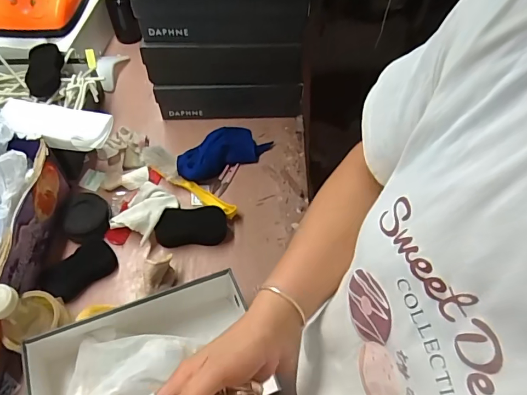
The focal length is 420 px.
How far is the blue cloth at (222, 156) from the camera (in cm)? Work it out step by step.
Opposite edges: (182, 177), (273, 142)
Real size ≈ 19.5 cm
Apparent size = √((273 - 182)² + (177 - 142)²) = 97 px
Depth = focal length · real size / apparent size = 420 · 19.5 / 97 = 84.4 cm
